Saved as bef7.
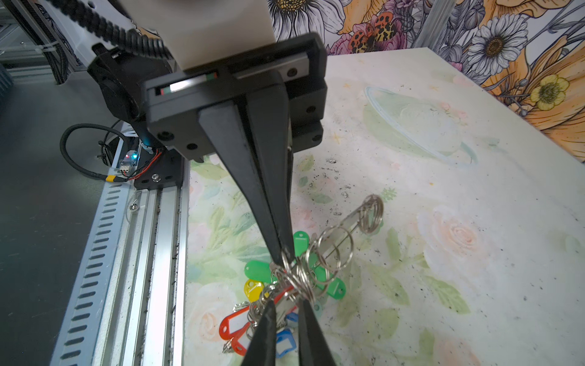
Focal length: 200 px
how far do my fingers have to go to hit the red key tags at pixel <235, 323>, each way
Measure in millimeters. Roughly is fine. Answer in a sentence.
The gripper-frame move from the fingertips to the red key tags at pixel <235, 323> is 56 millimeters left, 137 millimeters down and 83 millimeters forward.

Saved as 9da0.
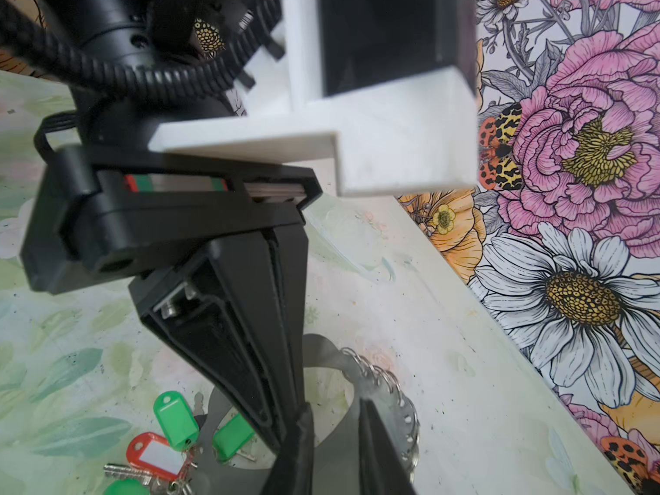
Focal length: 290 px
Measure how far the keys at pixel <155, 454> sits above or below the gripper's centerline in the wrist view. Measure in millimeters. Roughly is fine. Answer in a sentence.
Measured in the wrist cam image, the keys at pixel <155, 454>'s vertical distance from the end effector's aim line is 136 millimeters down.

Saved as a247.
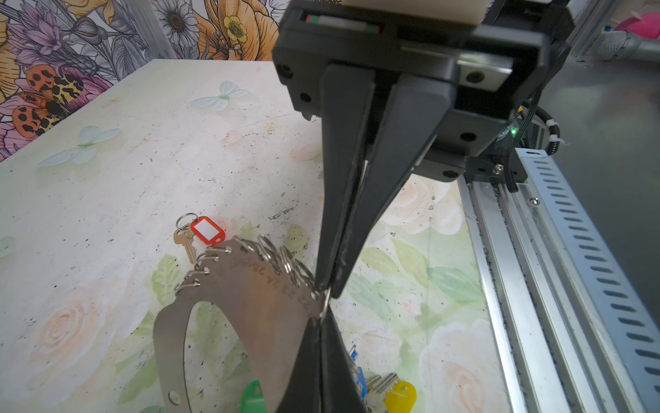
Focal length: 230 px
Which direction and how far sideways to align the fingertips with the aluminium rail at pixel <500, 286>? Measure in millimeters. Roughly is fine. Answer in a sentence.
The lateral offset of the aluminium rail at pixel <500, 286> from the gripper fingertips is 173 millimeters right.

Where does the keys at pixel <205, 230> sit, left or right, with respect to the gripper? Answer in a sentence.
From the hand's current position, the keys at pixel <205, 230> are to the left.

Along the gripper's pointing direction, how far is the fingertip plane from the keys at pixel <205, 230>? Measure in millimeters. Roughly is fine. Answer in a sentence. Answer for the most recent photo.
Looking down the gripper's axis, the fingertips are behind the keys at pixel <205, 230> by 167 millimeters.

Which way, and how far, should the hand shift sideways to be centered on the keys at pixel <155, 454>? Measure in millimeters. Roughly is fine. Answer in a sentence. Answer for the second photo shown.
The TCP must translate sideways to align with the keys at pixel <155, 454>, by 131 millimeters left.

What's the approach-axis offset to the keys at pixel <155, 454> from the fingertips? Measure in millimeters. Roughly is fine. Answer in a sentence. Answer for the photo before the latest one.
Looking down the gripper's axis, the fingertips are behind the keys at pixel <155, 454> by 69 millimeters.

